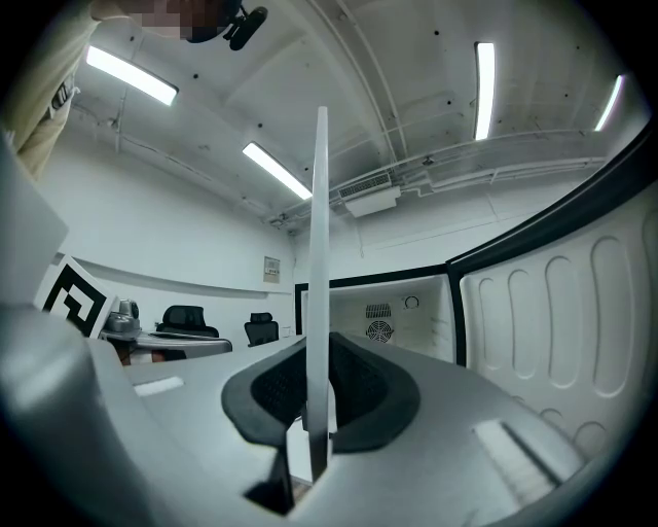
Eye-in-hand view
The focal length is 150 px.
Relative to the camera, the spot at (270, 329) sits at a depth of 2.19 meters.
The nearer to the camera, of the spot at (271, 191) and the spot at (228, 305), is the spot at (228, 305).
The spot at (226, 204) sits 2.68 meters from the camera.
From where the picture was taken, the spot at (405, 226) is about 2.75 meters away.
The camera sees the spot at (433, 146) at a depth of 2.17 meters.
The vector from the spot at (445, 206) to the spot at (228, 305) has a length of 4.36 meters.
